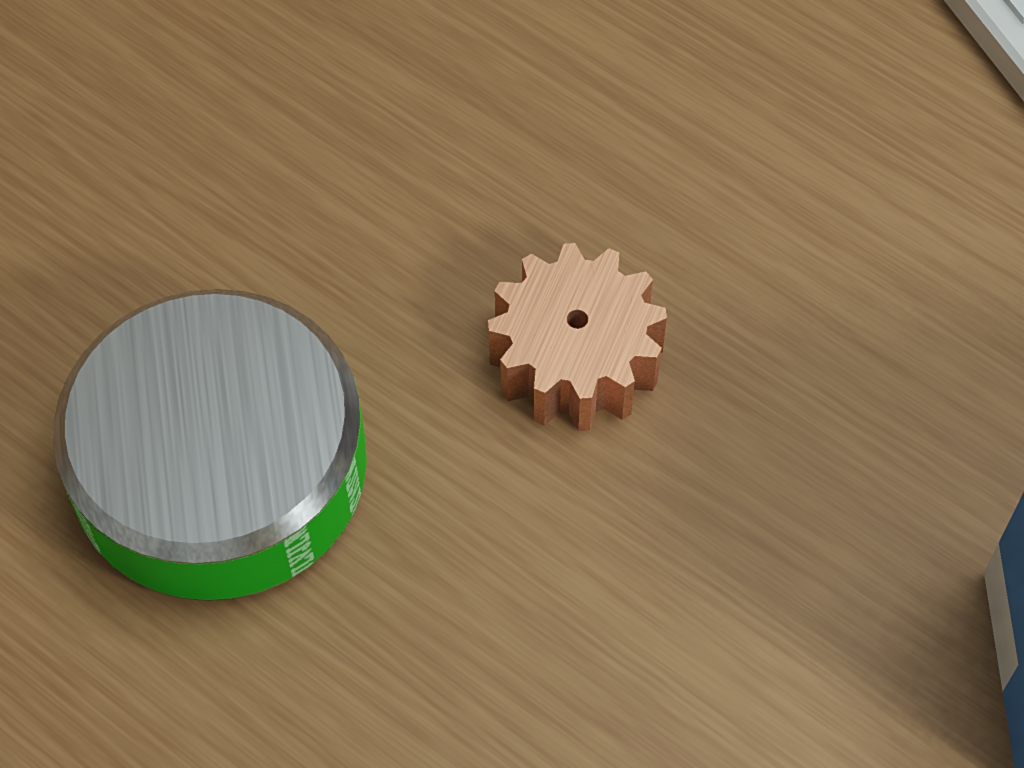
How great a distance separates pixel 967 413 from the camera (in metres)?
0.62

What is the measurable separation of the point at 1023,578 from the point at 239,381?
21.8 cm

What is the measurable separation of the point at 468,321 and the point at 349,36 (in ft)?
0.37

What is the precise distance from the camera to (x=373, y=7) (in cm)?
68.9

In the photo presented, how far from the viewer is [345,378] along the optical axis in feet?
1.92

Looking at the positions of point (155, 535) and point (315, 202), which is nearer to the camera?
point (155, 535)

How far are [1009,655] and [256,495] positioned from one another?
8.17 inches

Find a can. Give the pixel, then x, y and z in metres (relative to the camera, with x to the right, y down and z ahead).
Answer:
(211, 444), at (-0.082, 0.017, 0.575)

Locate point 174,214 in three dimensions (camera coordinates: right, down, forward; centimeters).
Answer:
(-10.4, -5.2, 65.2)

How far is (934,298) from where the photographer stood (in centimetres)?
63.6

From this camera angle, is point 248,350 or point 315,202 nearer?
point 248,350

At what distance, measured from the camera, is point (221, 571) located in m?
0.57

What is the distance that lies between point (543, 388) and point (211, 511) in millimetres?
101

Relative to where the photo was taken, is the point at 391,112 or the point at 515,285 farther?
the point at 391,112

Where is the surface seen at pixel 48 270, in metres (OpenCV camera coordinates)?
(-0.141, -0.035, 0.643)

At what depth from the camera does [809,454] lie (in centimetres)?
61.2

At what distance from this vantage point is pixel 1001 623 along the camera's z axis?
22.64 inches

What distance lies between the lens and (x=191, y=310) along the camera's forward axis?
59.5 cm
